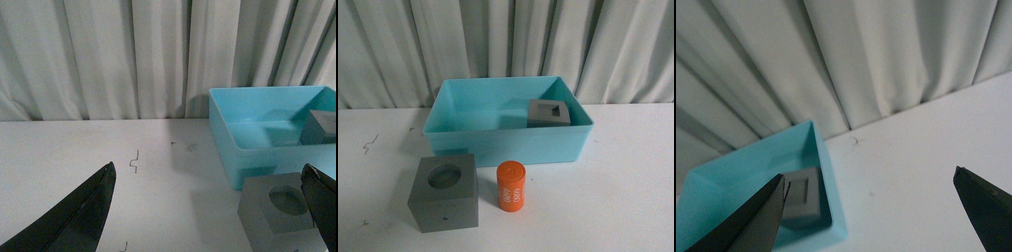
What is the projected distance from the fingertips to the round-recess cube at pixel [280, 208] along the approach direction?
1. 0.126 meters
2. 0.079 meters
1
From the hand camera, give the round-recess cube at pixel [280, 208]'s vertical offset from the gripper centerline.
1. down 0.189 meters
2. up 0.189 meters
1
The round-recess cube at pixel [280, 208], left of the hand or right of it?
1. left
2. right
2
